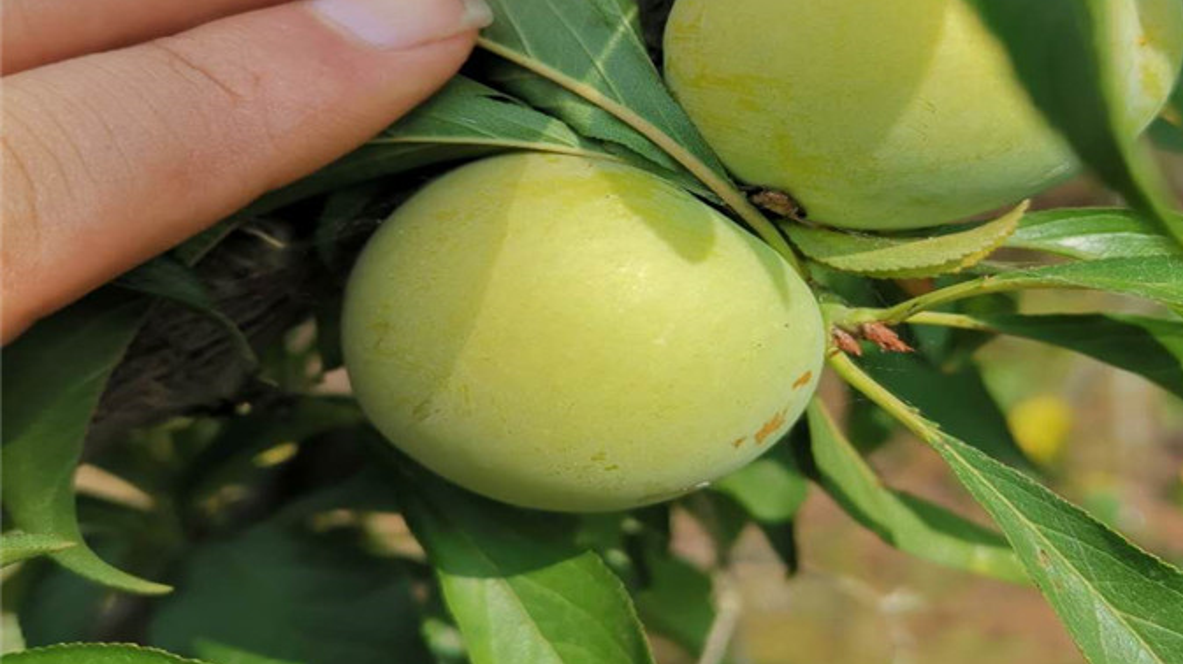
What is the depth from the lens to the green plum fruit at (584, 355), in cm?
16.2
